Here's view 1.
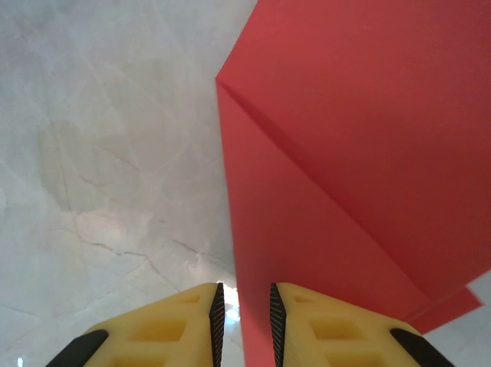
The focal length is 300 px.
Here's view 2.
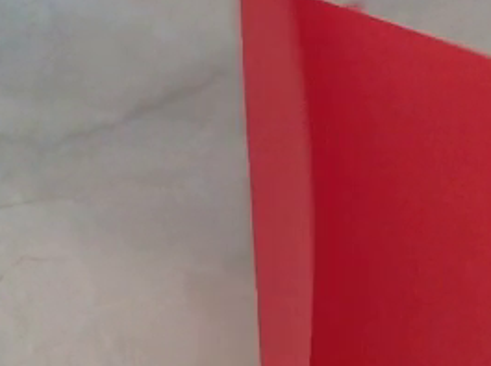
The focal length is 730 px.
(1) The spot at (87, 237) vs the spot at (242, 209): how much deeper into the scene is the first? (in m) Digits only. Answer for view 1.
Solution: 0.030
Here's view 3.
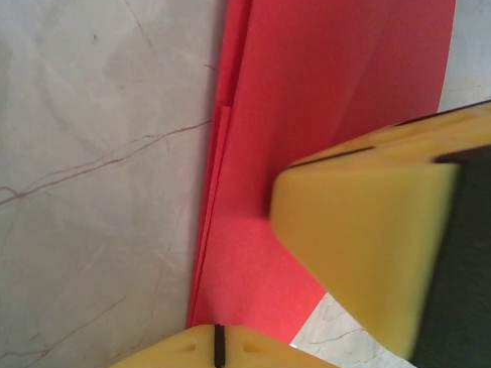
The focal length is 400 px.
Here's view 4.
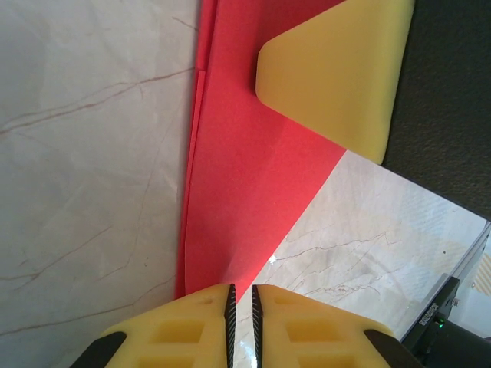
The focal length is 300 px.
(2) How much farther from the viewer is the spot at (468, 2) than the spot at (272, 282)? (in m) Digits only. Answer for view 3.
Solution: 0.045
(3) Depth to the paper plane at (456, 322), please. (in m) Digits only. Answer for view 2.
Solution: 0.190
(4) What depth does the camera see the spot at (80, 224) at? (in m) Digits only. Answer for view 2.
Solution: 0.194
